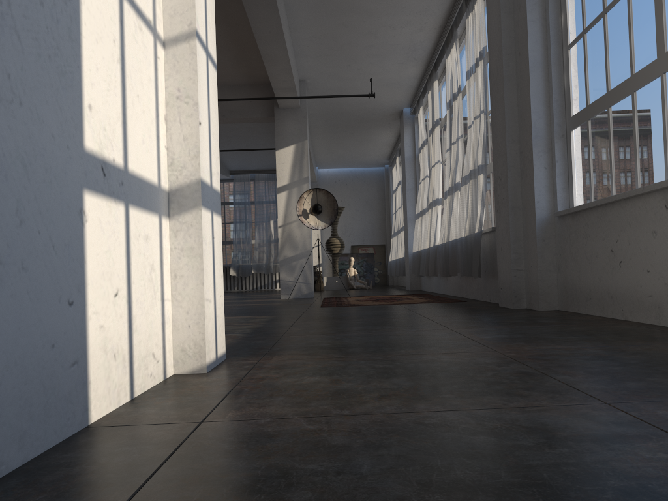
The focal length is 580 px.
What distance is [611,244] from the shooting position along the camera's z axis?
413cm

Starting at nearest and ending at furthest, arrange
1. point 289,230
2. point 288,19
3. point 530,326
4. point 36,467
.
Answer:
point 36,467 → point 530,326 → point 288,19 → point 289,230

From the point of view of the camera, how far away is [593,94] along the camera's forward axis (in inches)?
180

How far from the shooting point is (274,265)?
18.5 meters

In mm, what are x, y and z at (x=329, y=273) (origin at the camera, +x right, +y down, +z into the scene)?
(-990, 331, 19394)

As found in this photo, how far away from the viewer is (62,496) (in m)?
1.04

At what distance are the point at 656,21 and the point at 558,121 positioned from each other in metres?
1.50

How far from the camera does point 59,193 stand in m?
1.44

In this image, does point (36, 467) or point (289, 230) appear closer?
point (36, 467)

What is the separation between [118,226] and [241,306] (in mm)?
6258

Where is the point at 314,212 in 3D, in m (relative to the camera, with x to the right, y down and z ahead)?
(-0.76, -0.86, 9.96)

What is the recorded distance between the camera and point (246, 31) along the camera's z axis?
27.5ft

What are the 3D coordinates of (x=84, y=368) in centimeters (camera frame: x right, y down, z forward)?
(-73, 28, 154)

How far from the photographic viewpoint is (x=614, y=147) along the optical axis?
4281 millimetres

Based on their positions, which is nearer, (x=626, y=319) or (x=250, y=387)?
(x=250, y=387)

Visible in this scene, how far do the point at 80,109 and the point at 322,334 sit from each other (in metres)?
2.43

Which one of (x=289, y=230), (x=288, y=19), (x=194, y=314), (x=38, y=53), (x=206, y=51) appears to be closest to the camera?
(x=38, y=53)

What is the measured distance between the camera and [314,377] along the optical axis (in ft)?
7.12

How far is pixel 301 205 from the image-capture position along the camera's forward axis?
10.00 meters

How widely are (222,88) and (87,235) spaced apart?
9.76m

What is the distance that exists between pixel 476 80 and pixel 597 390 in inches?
233

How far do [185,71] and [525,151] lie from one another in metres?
3.78
